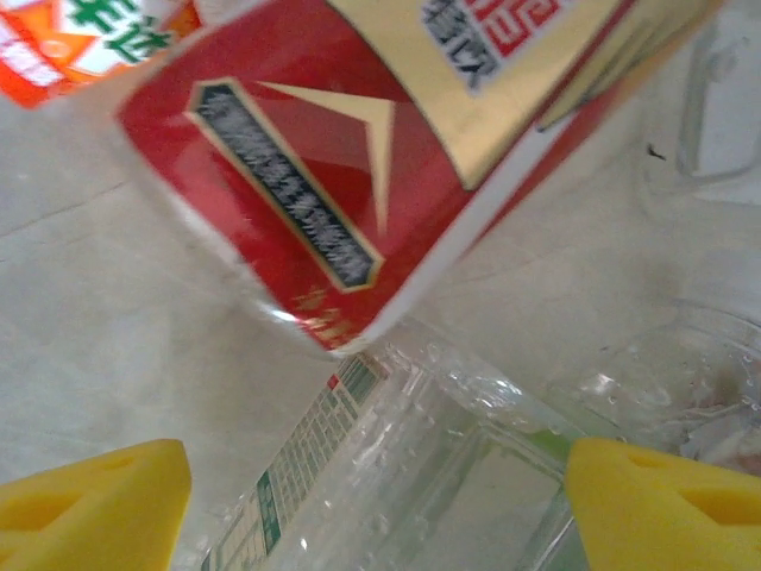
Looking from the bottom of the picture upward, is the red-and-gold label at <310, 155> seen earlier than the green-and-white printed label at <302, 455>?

No.

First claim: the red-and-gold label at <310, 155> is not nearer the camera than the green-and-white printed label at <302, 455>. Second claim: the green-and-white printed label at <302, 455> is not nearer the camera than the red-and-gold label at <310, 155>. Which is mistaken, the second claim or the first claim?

The first claim.

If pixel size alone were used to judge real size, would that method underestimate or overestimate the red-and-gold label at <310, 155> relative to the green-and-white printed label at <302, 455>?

Overestimate.

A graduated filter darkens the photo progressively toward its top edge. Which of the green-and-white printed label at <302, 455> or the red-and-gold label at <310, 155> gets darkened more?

The red-and-gold label.

